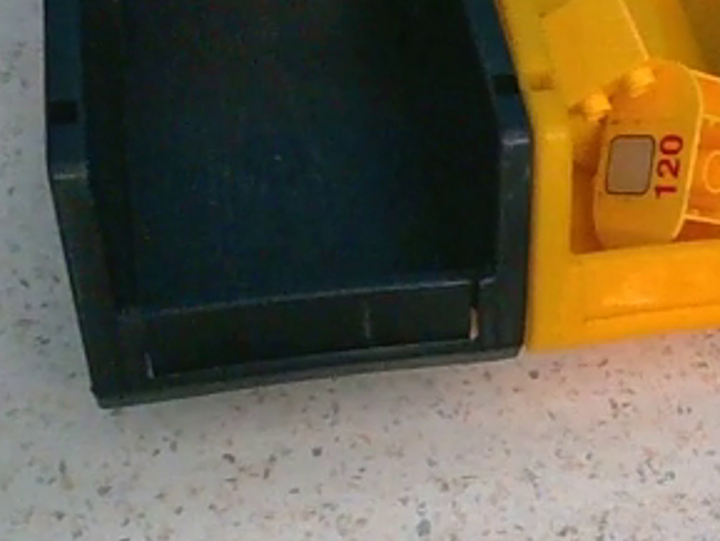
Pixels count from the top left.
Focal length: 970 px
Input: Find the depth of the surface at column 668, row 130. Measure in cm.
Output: 29.4 centimeters
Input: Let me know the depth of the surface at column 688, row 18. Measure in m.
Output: 0.380 meters
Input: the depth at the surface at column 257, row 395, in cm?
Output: 29.9 centimeters
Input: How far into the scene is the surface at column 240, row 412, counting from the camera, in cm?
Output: 29.6 centimeters
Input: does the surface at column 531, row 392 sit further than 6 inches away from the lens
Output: yes
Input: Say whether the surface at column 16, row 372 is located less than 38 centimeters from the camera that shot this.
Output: yes
